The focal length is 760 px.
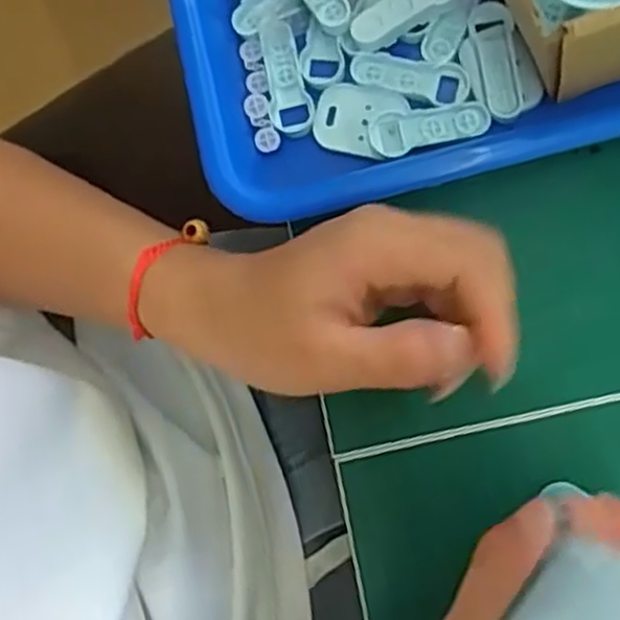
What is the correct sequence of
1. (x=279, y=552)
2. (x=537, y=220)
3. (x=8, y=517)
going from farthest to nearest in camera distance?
1. (x=279, y=552)
2. (x=537, y=220)
3. (x=8, y=517)

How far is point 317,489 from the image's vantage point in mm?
390

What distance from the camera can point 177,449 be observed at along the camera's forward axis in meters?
0.361

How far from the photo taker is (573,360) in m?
0.302

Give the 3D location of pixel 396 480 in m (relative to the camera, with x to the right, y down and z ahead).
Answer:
(0.036, 0.068, 0.312)

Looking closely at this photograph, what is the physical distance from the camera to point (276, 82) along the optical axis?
330 mm

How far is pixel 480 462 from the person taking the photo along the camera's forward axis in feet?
1.004

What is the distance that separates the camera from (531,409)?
0.304 meters

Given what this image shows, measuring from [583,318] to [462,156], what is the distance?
0.275 ft

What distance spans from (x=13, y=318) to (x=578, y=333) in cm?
24.5

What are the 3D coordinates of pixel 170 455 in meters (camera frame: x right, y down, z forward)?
(-0.060, 0.063, 0.359)

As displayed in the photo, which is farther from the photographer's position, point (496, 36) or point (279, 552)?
point (279, 552)

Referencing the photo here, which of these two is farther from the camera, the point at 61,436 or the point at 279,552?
the point at 279,552

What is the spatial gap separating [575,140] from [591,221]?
39 millimetres

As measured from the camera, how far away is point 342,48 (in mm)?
319

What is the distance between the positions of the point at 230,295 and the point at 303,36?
12.2cm

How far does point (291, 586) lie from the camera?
37.9cm

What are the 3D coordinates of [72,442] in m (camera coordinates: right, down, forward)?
(-0.086, 0.048, 0.307)

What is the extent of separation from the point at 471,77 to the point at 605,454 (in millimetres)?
164

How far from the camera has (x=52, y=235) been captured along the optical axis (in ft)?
1.015

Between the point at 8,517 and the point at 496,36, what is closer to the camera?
the point at 8,517

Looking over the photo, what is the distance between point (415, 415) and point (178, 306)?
0.105 m

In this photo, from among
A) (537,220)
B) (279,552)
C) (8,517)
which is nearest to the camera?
(8,517)
